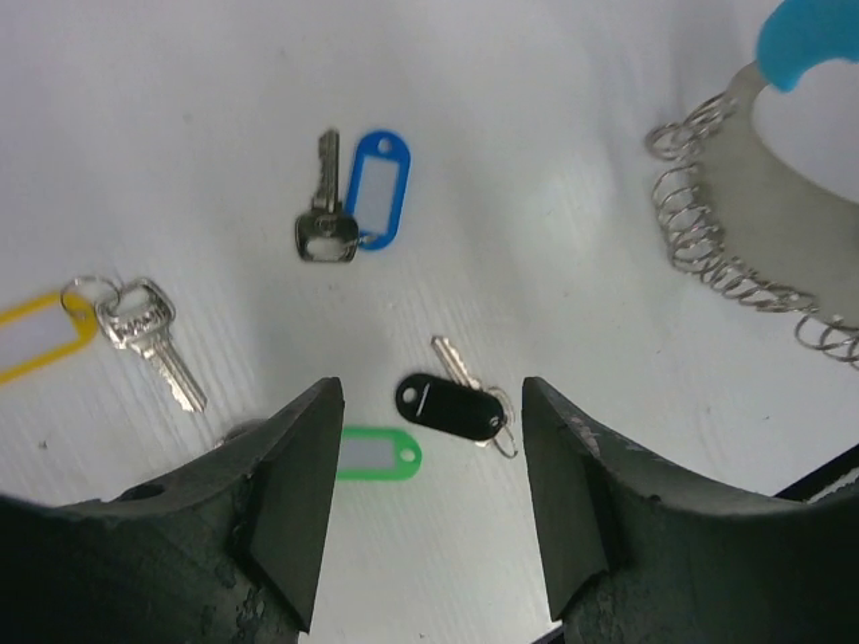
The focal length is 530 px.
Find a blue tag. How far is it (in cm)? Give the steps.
Position in the image: (383, 160)
Opposite edges: (365, 248), (388, 131)
Size in pixels = sqrt((388 - 365)^2 + (248 - 131)^2) = 119 px
True size: about 4.8 cm
Depth = focal length * true size / size in pixels = 530 * 4.8 / 119 = 21.4 cm
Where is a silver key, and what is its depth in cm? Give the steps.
Position in the image: (138, 329)
Opposite edges: (120, 291), (199, 410)
Size in pixels = sqrt((199 - 120)^2 + (410 - 291)^2) = 143 px
True size: about 5.2 cm
Depth = focal length * true size / size in pixels = 530 * 5.2 / 143 = 19.3 cm
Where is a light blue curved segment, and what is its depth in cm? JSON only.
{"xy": [807, 34], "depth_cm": 17.7}
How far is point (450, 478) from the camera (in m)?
0.229
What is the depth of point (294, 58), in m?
0.199
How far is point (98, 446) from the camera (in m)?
0.188
